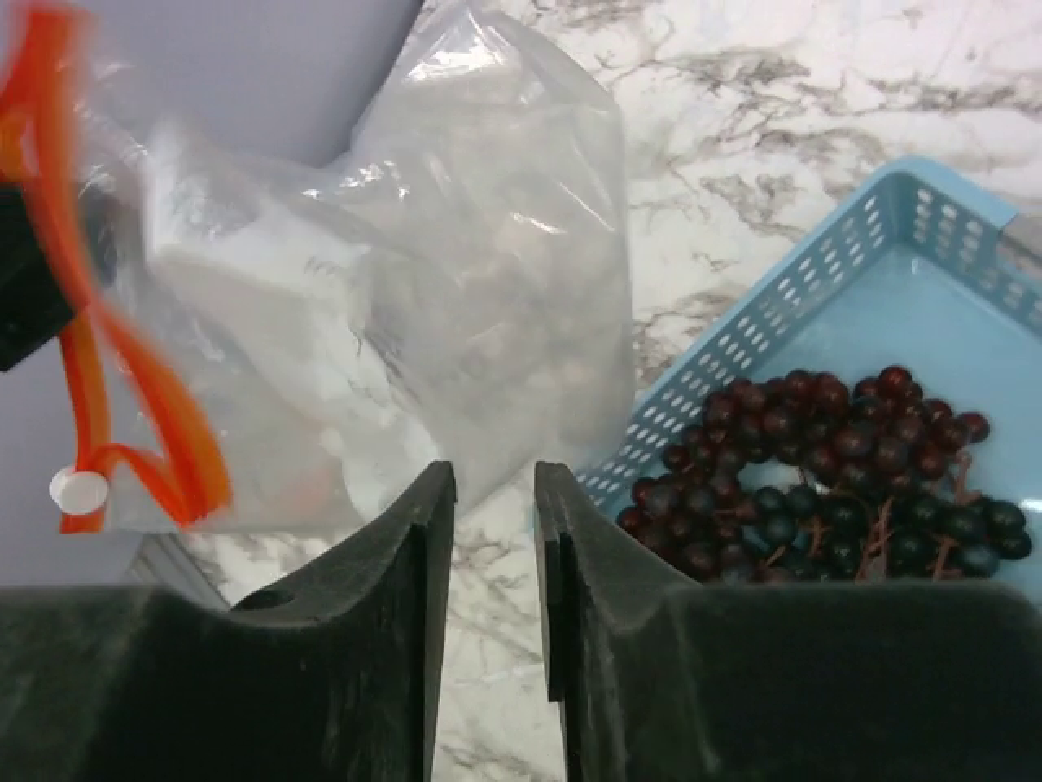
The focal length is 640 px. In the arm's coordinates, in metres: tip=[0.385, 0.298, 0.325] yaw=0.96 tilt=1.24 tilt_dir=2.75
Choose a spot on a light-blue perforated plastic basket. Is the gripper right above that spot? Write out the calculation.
Light-blue perforated plastic basket: at (917, 276)
Going straight down, the gripper lands at: (756, 541)
Offset right in the picture ≈ 0.107 m
Offset up in the picture ≈ 0.152 m
Picture right, in the arm's axes = (cos(yaw), sin(yaw)) = (cos(0.96), sin(0.96)) = (0.574, 0.819)
Picture up, in the arm's axes = (-sin(yaw), cos(yaw)) = (-0.819, 0.574)
Move = offset right × picture right + offset up × picture up = 0.107 × (0.574, 0.819) + 0.152 × (-0.819, 0.574) = (-0.063, 0.175) m
Target = tip + move = (0.385, 0.298) + (-0.063, 0.175) = (0.322, 0.473) m
Length of the move = √((-0.063)² + 0.175²) = 0.186 m
Lined up (within 0.02 m)? 0.186 ≥ 0.02, so no
